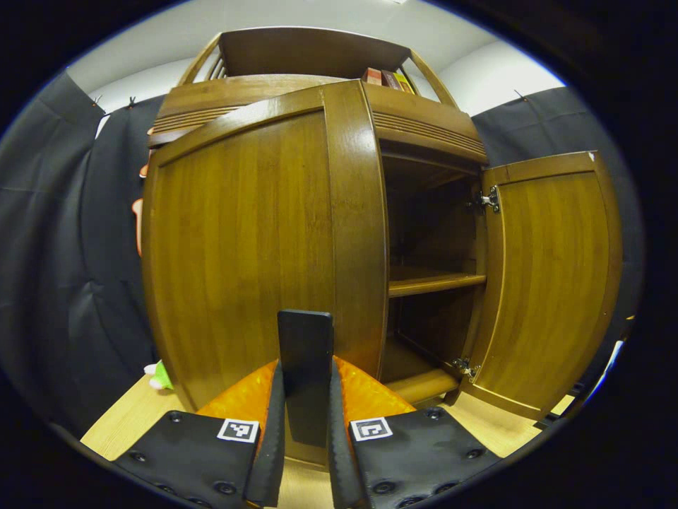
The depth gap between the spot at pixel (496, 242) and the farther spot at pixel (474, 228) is 0.06 m.
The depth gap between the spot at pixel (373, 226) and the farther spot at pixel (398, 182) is 0.34 m.
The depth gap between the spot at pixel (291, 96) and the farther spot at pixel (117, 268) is 0.44 m.
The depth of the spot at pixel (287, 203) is 0.16 m.
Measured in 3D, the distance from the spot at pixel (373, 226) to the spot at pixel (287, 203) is 0.07 m.
